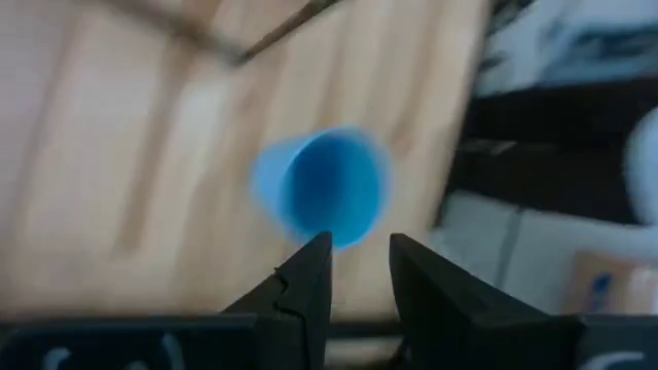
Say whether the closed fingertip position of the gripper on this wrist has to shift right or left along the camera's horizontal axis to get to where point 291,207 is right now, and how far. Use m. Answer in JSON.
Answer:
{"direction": "left", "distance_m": 0.039}

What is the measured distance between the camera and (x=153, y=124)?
0.24 meters

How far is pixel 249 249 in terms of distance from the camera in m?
0.29

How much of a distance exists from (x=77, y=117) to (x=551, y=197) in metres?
0.82

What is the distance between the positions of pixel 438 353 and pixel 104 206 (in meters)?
0.24

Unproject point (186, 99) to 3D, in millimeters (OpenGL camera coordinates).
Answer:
(-109, 67, -249)

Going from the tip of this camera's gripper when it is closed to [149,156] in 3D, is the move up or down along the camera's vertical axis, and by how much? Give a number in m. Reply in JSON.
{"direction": "up", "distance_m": 0.042}

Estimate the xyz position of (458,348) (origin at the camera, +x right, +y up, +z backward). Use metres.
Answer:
(0.023, -0.029, -0.061)

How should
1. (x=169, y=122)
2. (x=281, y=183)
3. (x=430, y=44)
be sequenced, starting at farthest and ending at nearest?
(x=430, y=44)
(x=169, y=122)
(x=281, y=183)

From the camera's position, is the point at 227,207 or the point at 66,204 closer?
the point at 66,204

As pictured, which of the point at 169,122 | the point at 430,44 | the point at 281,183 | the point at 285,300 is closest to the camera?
the point at 285,300

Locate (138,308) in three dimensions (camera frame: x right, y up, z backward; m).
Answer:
(-0.141, -0.088, -0.242)

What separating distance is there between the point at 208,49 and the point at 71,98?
9.7 centimetres

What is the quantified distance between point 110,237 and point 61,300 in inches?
1.89

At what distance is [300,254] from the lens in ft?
0.29

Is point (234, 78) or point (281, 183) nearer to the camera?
point (281, 183)

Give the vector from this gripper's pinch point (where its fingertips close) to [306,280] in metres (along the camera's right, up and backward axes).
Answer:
(-0.015, 0.000, 0.038)

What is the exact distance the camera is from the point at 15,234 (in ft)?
0.66

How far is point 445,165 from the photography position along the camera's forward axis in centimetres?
42.5

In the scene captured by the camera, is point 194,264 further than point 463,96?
No

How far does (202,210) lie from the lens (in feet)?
0.86

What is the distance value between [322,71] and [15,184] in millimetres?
241

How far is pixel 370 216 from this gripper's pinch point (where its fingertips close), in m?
0.12

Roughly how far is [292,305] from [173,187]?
0.22m

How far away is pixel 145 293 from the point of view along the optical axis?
244 millimetres

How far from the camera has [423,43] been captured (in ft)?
1.28

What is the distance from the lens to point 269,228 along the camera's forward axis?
0.30 m
